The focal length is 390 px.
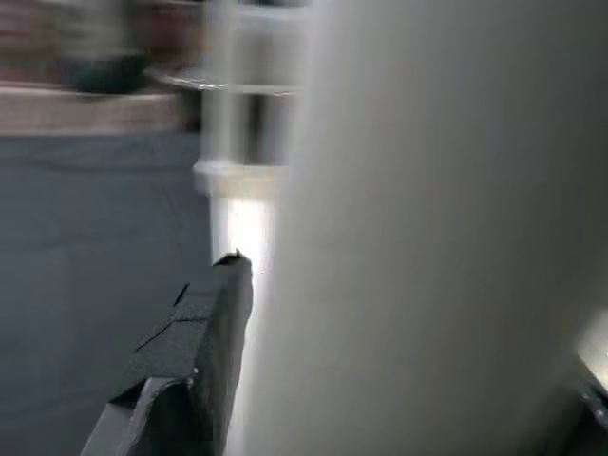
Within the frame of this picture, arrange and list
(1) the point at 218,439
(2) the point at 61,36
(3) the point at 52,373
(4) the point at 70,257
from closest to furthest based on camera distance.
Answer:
(1) the point at 218,439 → (3) the point at 52,373 → (4) the point at 70,257 → (2) the point at 61,36

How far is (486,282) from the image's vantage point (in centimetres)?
5.5

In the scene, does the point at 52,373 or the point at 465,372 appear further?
the point at 52,373

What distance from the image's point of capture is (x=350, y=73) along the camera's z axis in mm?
46

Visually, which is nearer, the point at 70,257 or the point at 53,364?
the point at 53,364

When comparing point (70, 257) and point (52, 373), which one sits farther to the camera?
point (70, 257)

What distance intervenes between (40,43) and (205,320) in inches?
41.27

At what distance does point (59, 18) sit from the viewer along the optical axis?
2.759ft

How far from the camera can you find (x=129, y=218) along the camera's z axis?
457 millimetres

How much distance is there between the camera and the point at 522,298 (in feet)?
0.185

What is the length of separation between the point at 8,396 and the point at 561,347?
1.031ft

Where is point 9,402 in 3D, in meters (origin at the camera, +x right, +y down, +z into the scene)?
(-0.189, 0.114, 0.246)

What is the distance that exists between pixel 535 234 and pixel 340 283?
28 millimetres

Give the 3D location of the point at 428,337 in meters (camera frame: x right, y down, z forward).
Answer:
(0.019, 0.017, 0.058)

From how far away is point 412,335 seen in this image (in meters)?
0.059

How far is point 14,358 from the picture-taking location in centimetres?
27.3

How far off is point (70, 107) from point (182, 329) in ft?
3.348

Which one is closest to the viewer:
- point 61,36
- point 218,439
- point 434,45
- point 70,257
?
point 434,45

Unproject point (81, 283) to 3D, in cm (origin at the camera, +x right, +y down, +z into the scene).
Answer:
(-20.4, 5.4, 34.8)

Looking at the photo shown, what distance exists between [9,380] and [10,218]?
0.239 metres

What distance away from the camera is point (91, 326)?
30.7 cm

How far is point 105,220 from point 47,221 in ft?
0.199

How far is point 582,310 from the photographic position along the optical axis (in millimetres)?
56
